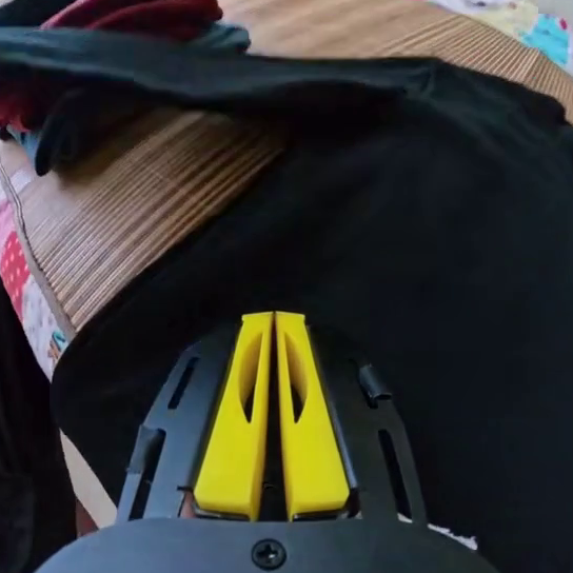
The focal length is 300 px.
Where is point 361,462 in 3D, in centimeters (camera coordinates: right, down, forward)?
(1.9, 4.2, 6.2)

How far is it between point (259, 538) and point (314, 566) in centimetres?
1.1

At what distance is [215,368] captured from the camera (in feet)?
0.296

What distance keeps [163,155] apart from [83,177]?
0.107 meters

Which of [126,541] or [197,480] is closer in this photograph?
[126,541]

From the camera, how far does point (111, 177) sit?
0.265 m

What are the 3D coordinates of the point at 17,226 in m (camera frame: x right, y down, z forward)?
(-0.317, -0.084, 0.263)

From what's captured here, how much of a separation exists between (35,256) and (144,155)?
0.150 m

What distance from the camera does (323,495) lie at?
0.180ft

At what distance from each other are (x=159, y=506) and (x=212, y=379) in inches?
1.62

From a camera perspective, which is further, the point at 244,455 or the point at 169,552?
the point at 244,455

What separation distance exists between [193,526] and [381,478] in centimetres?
4.3

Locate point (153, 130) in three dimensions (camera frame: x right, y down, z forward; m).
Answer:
(-0.148, -0.184, 0.298)

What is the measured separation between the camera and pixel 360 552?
0.038 m

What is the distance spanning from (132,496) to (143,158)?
0.306m

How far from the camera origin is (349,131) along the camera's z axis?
0.772ft

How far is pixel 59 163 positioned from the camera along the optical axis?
1.007 ft

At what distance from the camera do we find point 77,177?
283 mm

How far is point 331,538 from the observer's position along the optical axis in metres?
0.041

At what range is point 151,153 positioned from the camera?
0.899 feet
